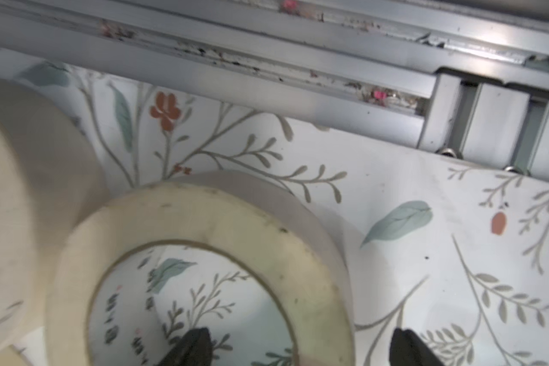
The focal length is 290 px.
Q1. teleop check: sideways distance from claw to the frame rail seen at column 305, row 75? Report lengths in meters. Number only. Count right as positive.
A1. -0.001

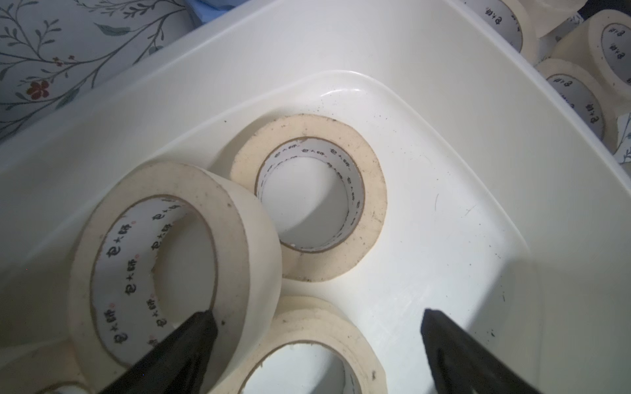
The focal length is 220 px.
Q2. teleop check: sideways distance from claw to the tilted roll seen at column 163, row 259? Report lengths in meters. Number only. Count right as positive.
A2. -0.110

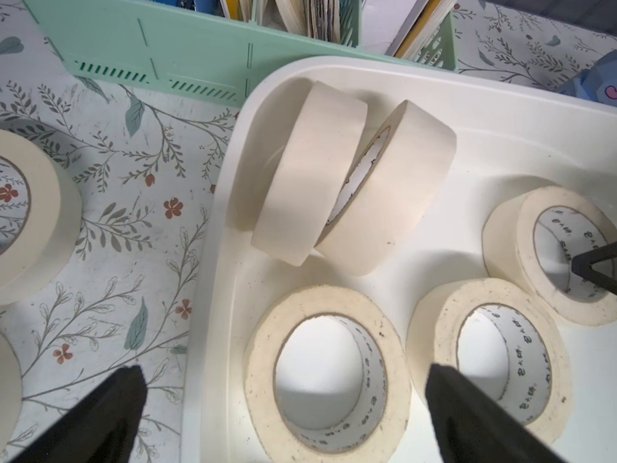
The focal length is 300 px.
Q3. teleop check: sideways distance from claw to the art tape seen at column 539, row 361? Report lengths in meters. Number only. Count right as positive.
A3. 0.204

